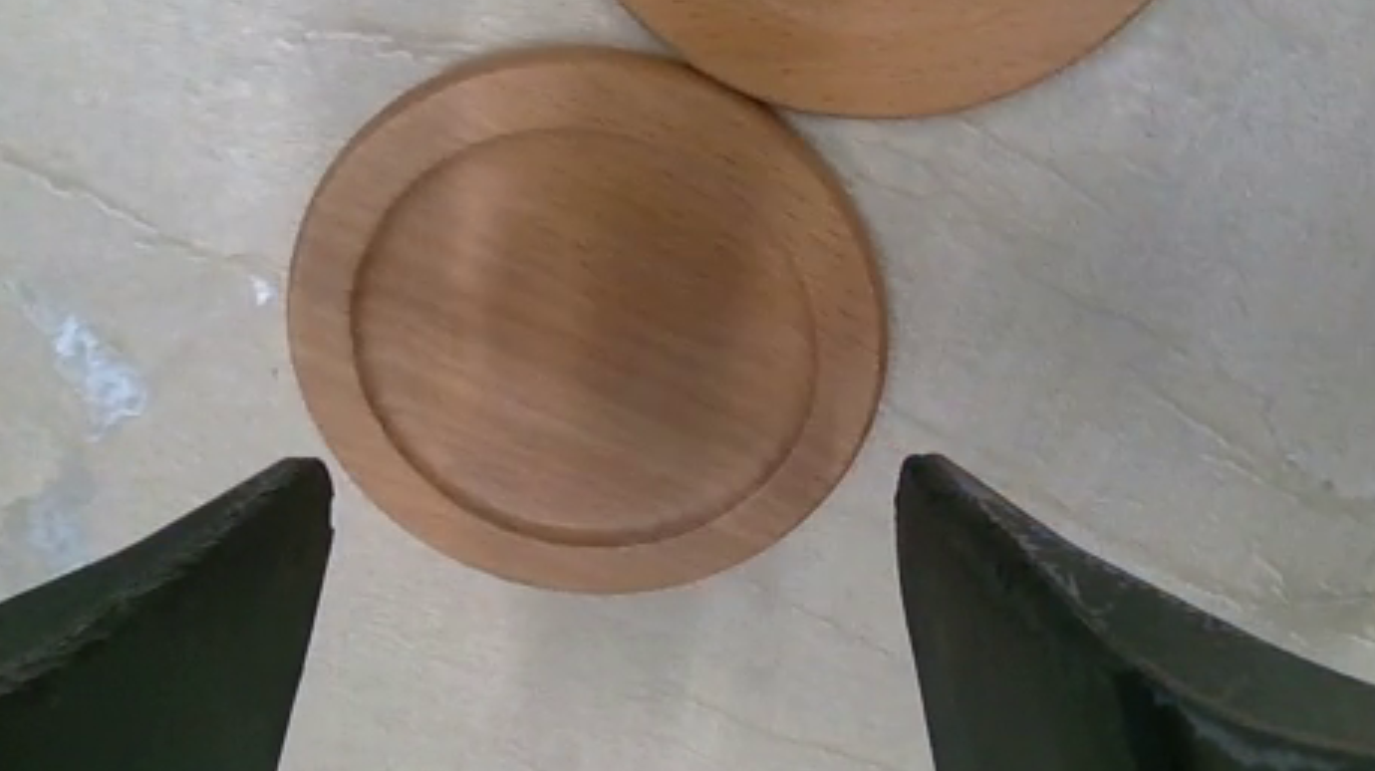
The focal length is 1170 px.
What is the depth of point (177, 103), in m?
0.169
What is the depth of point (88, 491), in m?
0.199
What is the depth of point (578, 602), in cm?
20.2
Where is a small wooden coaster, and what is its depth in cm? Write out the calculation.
Position in the image: (590, 318)
Edges: (288, 319), (883, 319)
Size in the image = 883 - 288 = 595 px
Actual size ≈ 8.8 cm
Distance = focal length * actual size / size in the image = 1170 * 8.8 / 595 = 17.3 cm
